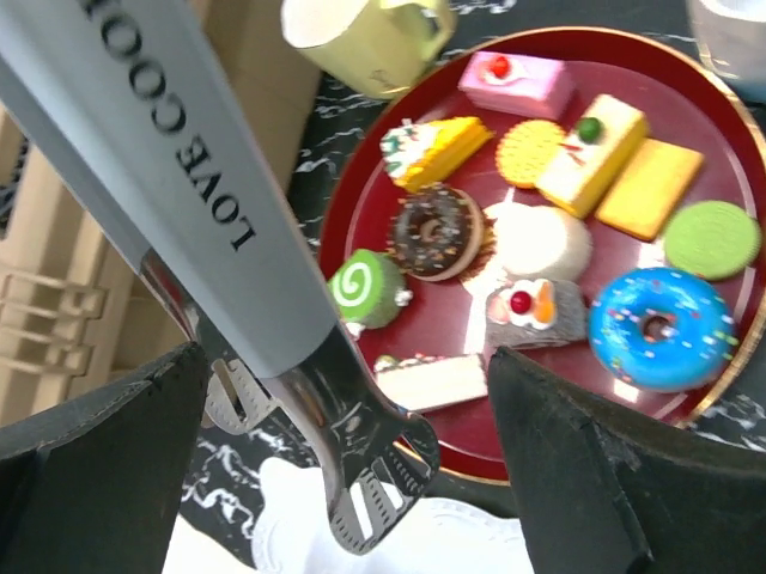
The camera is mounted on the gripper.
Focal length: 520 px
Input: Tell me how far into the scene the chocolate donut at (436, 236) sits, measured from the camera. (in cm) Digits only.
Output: 36.0
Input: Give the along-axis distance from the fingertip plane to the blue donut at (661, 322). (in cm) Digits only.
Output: 8.2
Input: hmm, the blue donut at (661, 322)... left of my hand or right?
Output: right
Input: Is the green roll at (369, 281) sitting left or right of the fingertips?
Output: right
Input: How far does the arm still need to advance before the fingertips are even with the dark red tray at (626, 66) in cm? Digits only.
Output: 23.8
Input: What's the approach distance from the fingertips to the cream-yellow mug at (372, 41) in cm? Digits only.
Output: 28.0
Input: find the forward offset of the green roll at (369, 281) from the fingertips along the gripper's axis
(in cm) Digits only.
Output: 16.8
